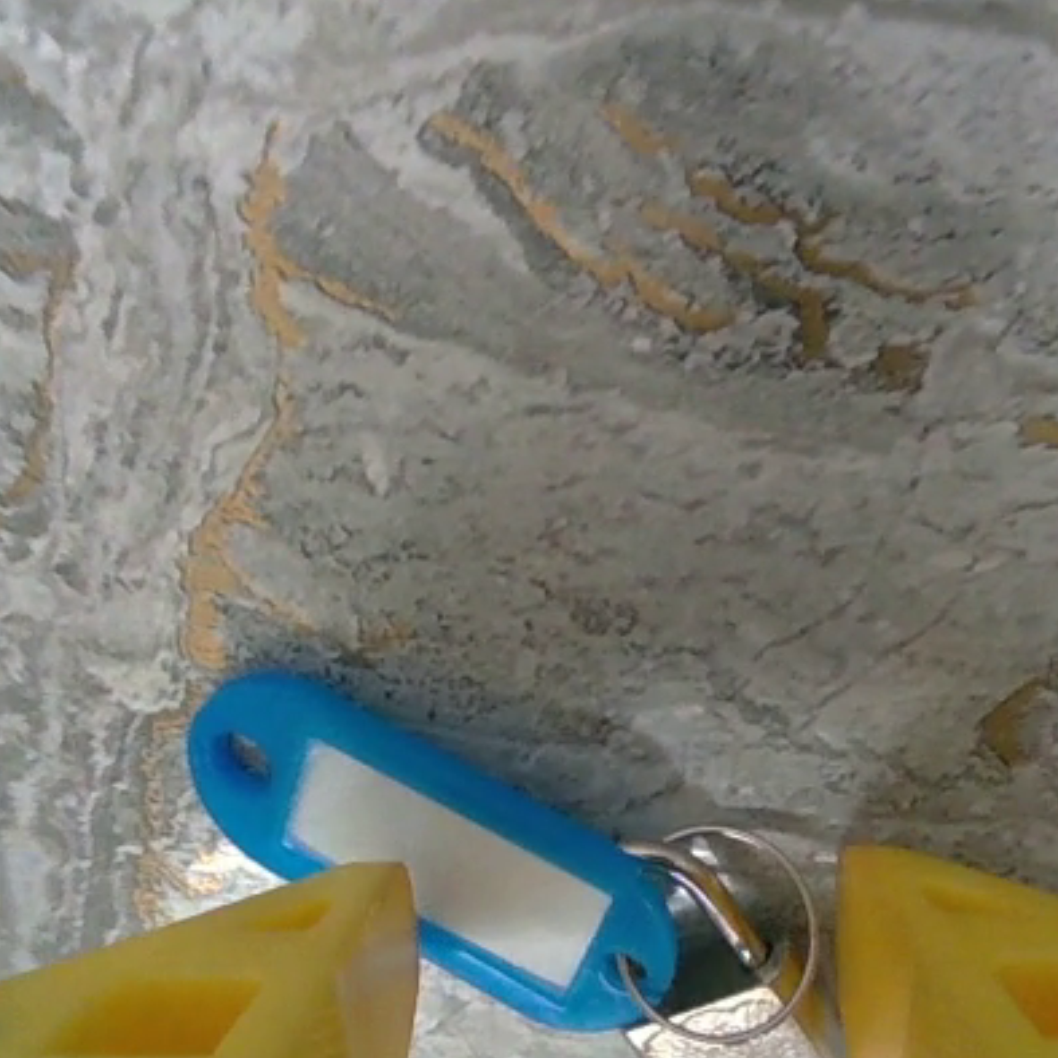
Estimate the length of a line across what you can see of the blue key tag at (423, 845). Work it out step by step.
Physical span ≈ 4.9 cm
Opposite edges: (198, 719), (668, 983)
Span in pixels = √((668 − 198)² + (983 − 719)²) = 539 px
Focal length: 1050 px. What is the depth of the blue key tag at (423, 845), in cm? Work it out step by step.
Depth = focal length × physical span ÷ span in pixels = 1050 × 4.9 ÷ 539 = 9.5 cm
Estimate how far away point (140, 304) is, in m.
0.09
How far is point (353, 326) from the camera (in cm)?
8.4
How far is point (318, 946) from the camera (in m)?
0.07
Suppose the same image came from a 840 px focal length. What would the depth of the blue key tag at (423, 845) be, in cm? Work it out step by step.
Depth = focal length × physical span ÷ span in pixels = 840 × 4.9 ÷ 539 = 7.6 cm
